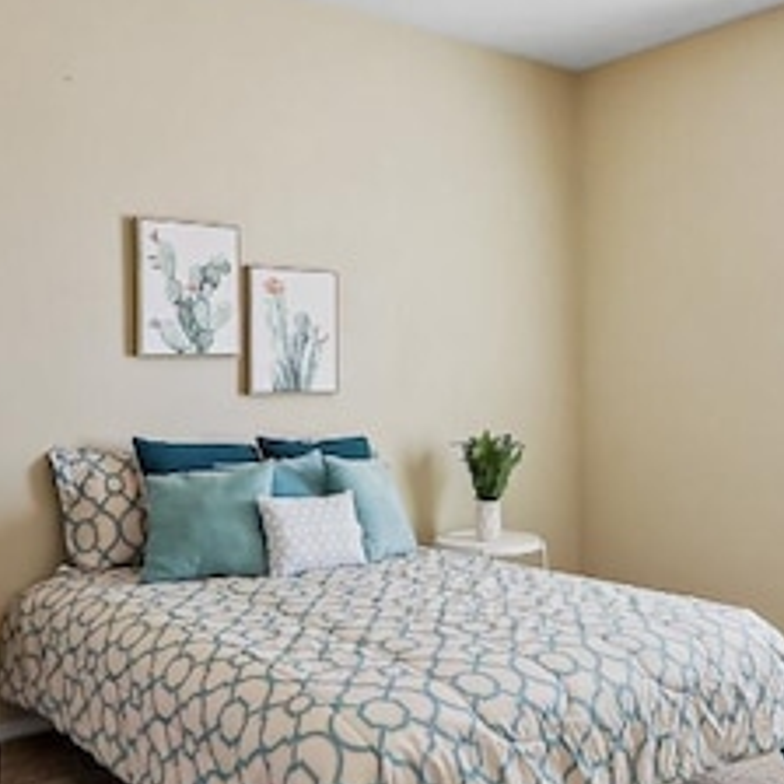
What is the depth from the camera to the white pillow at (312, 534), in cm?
338.7
